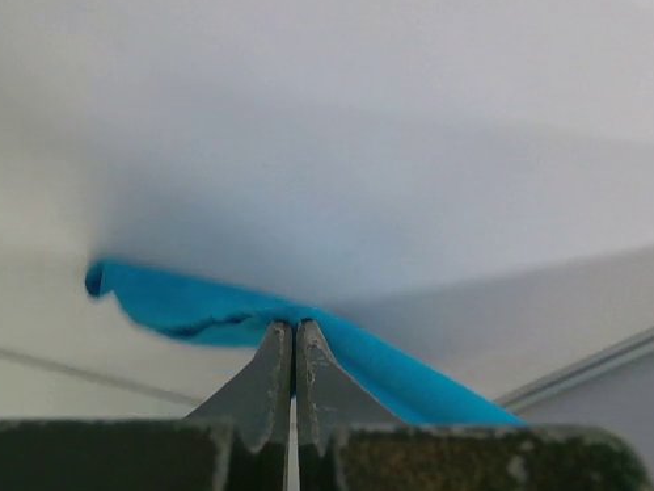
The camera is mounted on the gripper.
How far from the camera would you say the spot at (437,205) is? No need to be exact.
approximately 51 cm
From where the camera sits, does the spot at (197,390) lie nearer than the spot at (460,55)? (Y/N)
N
What depth does the camera see the spot at (250,256) at? No need to be exact.
approximately 52 cm
